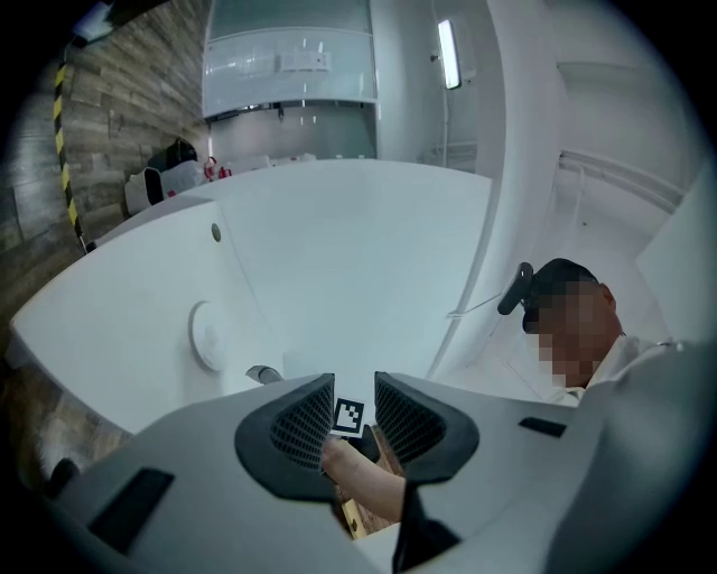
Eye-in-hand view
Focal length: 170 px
1. From this vantage point, how far off is point (264,146)? I need it in metres.
~1.86 meters
2. Tell me how far it is between point (264,146) and the plate @ (207,335). I need it in metres.
~2.87 meters
3. What depth would a depth sensor at the camera report for point (362,227)? I need it in metres.
~0.72 meters
4. Estimate, in the real 3D scene, the distance from point (362,227) to point (439,312). I need it in metres.
~0.99 meters
5. How far away does the plate @ (207,335) sit from the point where this was shot? I need it in metres.
~0.32 meters
